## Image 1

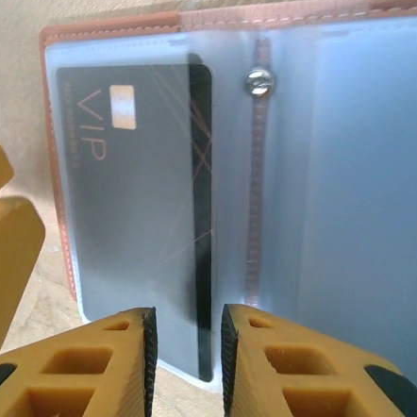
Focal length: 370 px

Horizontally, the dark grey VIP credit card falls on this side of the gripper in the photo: left
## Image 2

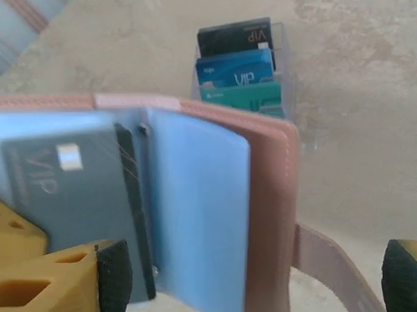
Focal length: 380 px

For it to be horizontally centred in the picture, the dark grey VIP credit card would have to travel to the right.
